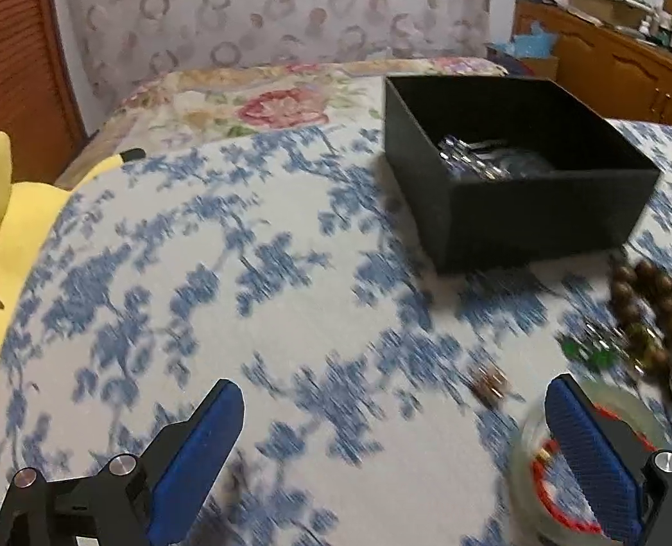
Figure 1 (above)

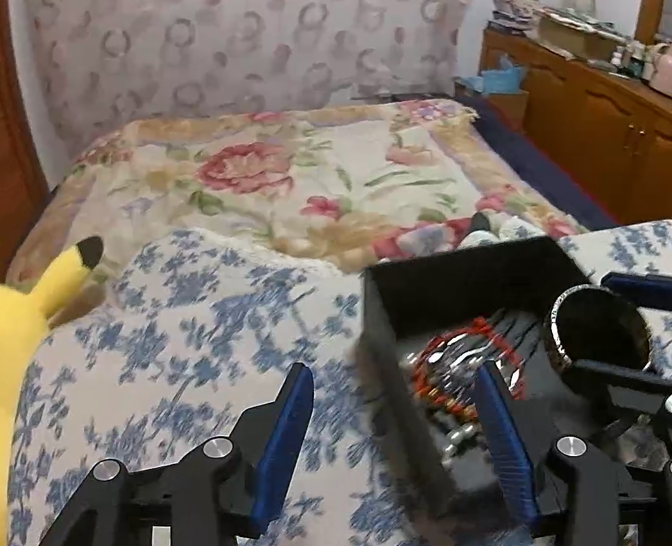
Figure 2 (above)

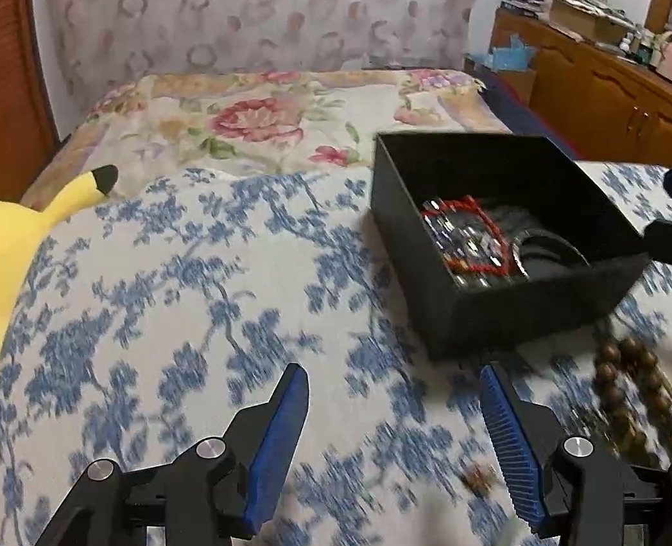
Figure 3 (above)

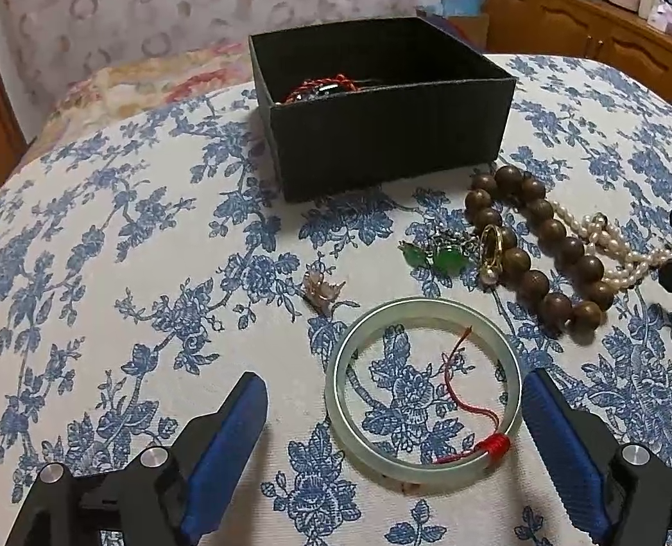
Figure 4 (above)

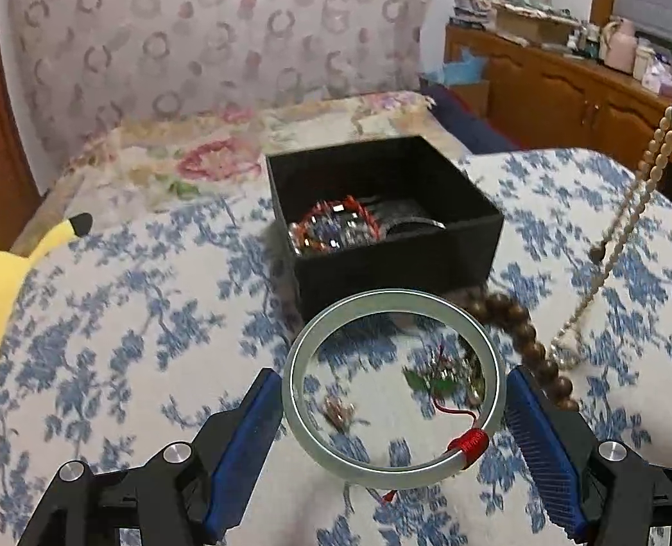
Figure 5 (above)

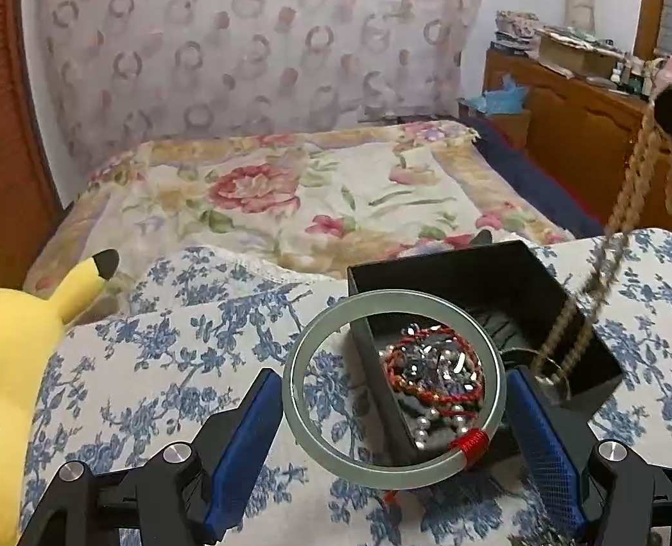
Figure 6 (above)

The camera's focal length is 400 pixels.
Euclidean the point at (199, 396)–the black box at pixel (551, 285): 24.2 centimeters
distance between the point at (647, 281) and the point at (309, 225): 69.5 centimeters
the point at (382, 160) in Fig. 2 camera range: 101.5 centimeters
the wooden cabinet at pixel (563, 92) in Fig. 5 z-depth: 130.7 centimeters
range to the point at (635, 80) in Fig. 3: 105.1 centimeters
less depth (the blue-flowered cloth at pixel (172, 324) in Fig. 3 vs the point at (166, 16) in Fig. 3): The blue-flowered cloth at pixel (172, 324) in Fig. 3
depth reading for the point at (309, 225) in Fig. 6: 87.9 centimeters
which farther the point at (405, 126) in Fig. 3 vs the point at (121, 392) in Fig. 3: The point at (405, 126) in Fig. 3
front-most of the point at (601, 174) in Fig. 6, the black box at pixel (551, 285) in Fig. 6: The black box at pixel (551, 285) in Fig. 6
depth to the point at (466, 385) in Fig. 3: 17.6 centimeters
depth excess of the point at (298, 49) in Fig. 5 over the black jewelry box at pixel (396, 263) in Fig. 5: 161.9 centimeters
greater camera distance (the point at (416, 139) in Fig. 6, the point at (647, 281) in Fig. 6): The point at (416, 139) in Fig. 6
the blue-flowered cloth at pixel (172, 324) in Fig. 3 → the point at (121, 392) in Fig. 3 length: 4.7 centimeters
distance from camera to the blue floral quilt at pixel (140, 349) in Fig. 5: 23.0 centimeters
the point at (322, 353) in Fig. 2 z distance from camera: 23.8 centimeters
